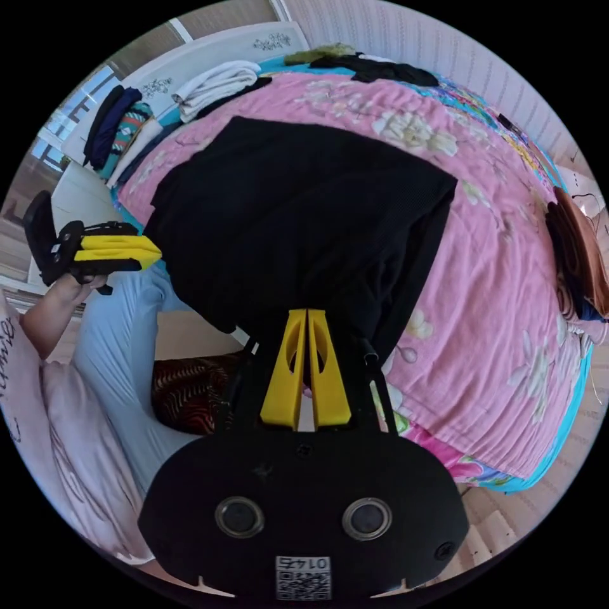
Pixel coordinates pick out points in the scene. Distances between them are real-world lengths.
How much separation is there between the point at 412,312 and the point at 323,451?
0.171m

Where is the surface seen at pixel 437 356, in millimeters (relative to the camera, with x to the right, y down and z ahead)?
(144, 48, 163)

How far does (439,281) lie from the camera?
169 millimetres

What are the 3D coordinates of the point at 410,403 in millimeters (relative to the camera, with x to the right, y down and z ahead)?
(121, 106, 173)

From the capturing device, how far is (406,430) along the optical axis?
0.595 feet

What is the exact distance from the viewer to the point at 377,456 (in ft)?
0.135

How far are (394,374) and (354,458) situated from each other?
15.5cm

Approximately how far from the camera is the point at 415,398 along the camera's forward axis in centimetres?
16.9

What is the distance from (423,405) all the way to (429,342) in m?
0.077

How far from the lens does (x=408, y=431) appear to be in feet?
0.594

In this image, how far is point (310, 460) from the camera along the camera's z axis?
41mm

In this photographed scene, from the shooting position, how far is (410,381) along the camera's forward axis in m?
0.168

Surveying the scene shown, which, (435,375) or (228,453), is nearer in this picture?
(228,453)

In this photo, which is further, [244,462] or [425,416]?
[425,416]

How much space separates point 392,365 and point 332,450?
0.153m

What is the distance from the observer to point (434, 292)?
0.168 metres

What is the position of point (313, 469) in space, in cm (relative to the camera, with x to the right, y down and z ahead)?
(0.2, 4.4, 3.9)

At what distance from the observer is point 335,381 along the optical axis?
0.072 meters

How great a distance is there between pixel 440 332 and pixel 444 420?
0.115 metres

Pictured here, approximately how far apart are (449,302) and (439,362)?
0.069 metres

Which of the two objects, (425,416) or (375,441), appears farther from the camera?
(425,416)
